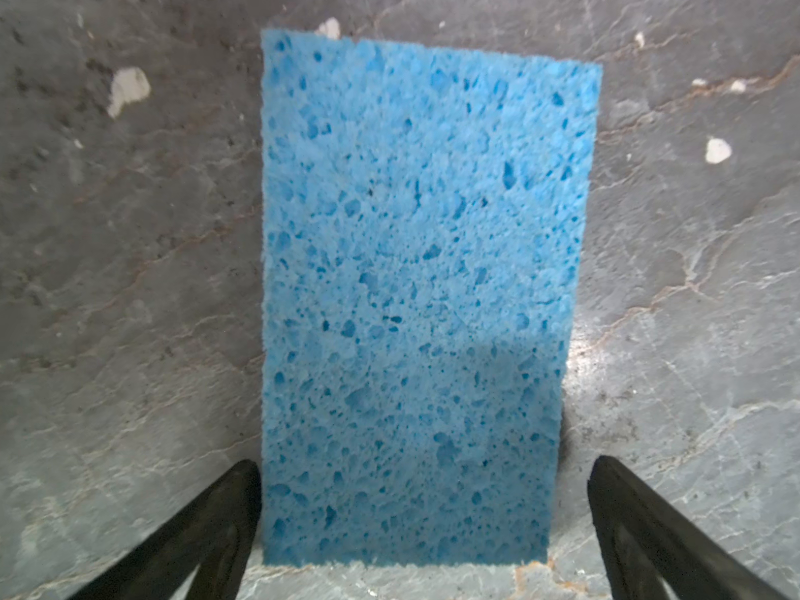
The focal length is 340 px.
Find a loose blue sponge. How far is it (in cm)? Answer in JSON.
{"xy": [414, 290], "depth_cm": 8.1}
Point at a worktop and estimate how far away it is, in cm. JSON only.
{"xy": [98, 263], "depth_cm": 9.1}
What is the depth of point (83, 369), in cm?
9.4
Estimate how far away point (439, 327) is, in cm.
8.3
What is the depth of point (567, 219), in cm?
8.1
